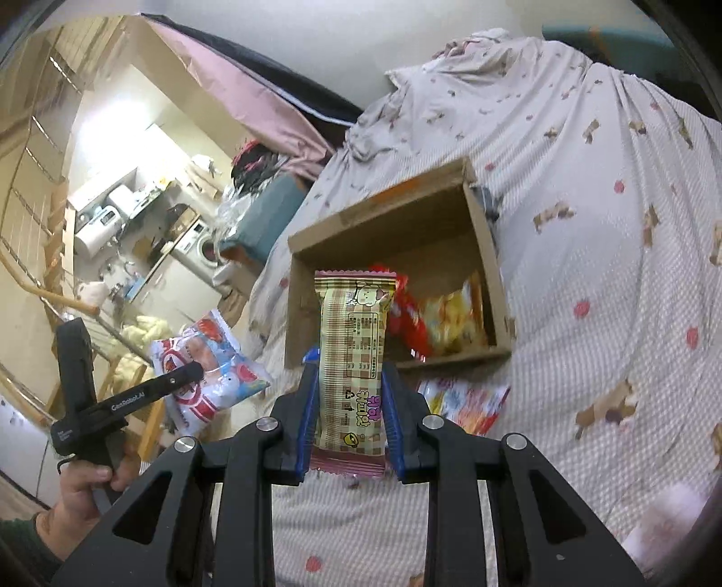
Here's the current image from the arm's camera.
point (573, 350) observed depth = 8.3 inches
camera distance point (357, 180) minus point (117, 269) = -49.2 inches
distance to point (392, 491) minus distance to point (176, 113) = -76.5 inches
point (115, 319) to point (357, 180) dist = 103.5 inches
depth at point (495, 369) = 10.4 inches
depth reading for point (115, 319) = 78.9 inches
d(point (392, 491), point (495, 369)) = 6.8 inches
